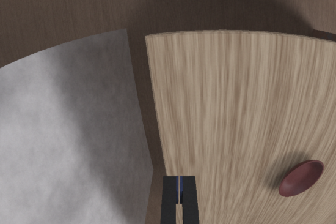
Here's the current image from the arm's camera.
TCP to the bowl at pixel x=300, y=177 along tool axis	6.0 cm.
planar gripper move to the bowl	Right: 20.9 cm, down: 9.4 cm.
